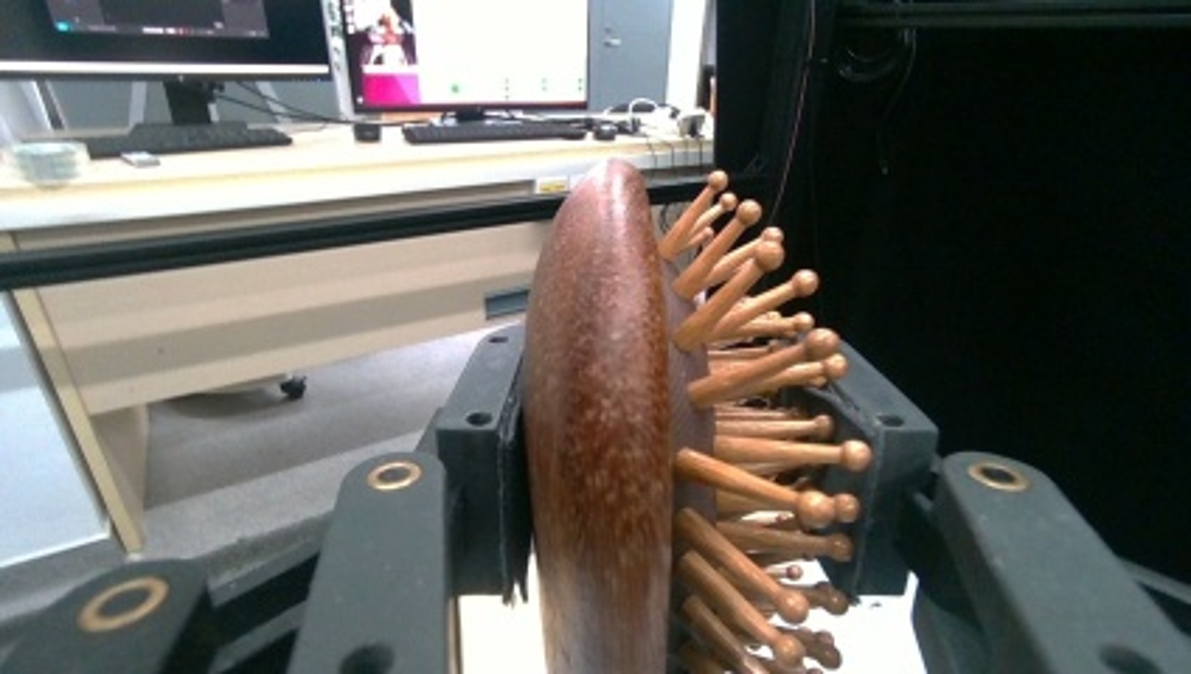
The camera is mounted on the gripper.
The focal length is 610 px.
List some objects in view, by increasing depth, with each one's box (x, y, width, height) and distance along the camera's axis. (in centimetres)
clear tape roll: [11, 140, 79, 45], 92.4 cm
wooden desk: [0, 129, 711, 421], 108.5 cm
black keyboard: [70, 121, 222, 36], 122.6 cm
black keyboard: [402, 121, 185, 22], 145.7 cm
computer monitor: [337, 0, 253, 121], 148.1 cm

